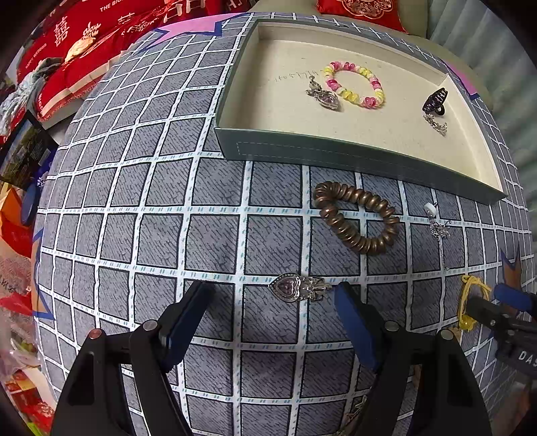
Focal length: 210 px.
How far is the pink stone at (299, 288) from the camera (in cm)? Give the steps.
Real span ≈ 1.6 cm
Edges: (299, 275), (299, 301)
Span in pixels = 301 - 275 = 26 px
Distance from the camera = focal length * real span / span in pixels = 210 * 1.6 / 26 = 12.9 cm
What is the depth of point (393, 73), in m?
0.17
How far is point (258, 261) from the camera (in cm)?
12.3
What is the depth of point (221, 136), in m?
0.11
